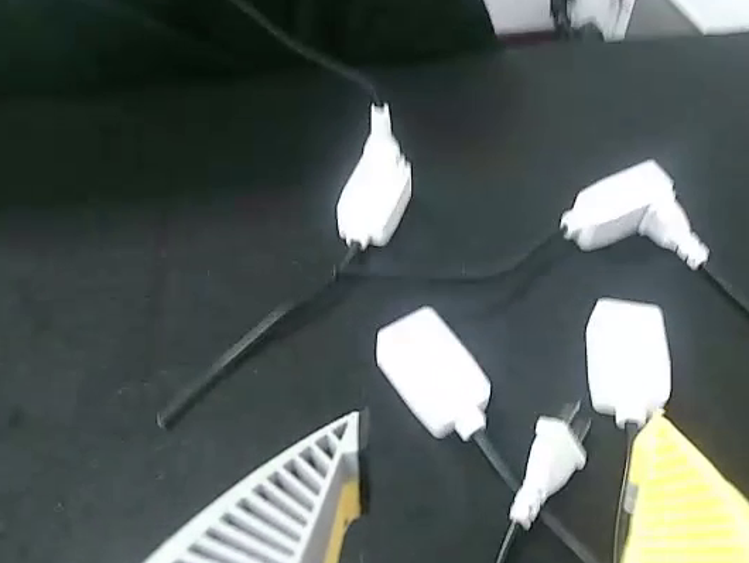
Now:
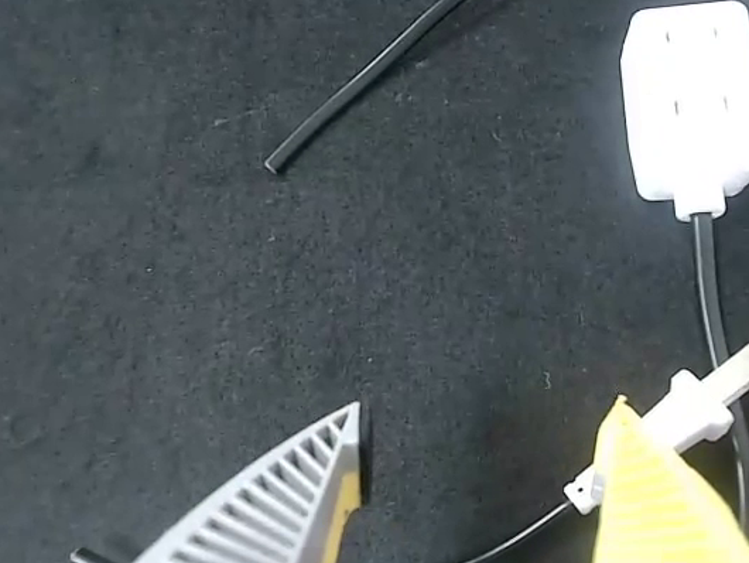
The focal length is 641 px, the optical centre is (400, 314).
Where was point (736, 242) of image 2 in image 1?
[476, 458]
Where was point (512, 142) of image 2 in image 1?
[334, 399]
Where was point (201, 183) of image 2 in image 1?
[106, 436]
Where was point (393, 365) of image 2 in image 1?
out of view
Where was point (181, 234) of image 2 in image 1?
[88, 476]
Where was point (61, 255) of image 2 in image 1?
out of view
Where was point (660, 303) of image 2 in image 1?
[433, 501]
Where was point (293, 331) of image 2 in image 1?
hidden
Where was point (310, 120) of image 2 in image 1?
[192, 388]
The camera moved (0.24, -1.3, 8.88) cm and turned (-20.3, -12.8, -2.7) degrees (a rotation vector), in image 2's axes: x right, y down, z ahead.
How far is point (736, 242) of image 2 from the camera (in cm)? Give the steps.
Match in image 1: (476, 458)
Lens distortion: small
Without the rotation = (476, 458) rotated by (20.3, 12.8, 2.7) degrees = (625, 236)
Disparity in x = 625 - 736 = -111 px
Pixels from centre = 625 - 400 = 225 px
Depth = (focal length · move right - pixels from centre · move ahead) / disparity = (641 · 0.24 - 225 · 8.88) / (-111) = (153.84 - 1998) / (-111) = -1844.16 / (-111) = 16.6 cm
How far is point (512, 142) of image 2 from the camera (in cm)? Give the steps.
Match in image 1: (334, 399)
Lens distortion: small
Without the rotation = (334, 399) rotated by (20.3, 12.8, 2.7) degrees = (481, 168)
Disparity in x = 481 - 512 = -31 px
Pixels from centre = 481 - 400 = 81 px
Depth = (focal length · move right - pixels from centre · move ahead) / disparity = (641 · 0.24 - 81 · 8.88) / (-31) = (153.84 - 719.28) / (-31) = -565.44 / (-31) = 18.2 cm
